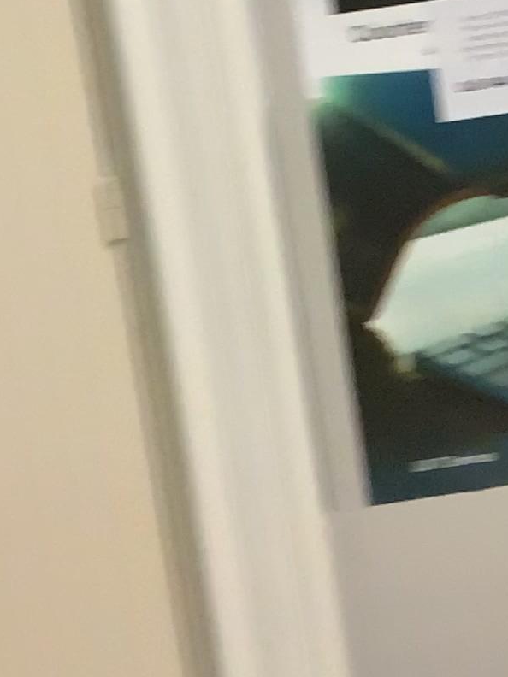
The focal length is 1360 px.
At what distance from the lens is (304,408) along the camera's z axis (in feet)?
5.75

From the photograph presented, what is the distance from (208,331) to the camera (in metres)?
1.74

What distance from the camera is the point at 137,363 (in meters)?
1.79

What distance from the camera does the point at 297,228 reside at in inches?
67.8

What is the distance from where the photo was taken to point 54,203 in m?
1.75

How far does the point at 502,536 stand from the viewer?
97.2 inches

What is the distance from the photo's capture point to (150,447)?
1.81 meters

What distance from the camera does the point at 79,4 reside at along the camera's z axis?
5.58 feet

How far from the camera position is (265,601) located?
1.80 metres
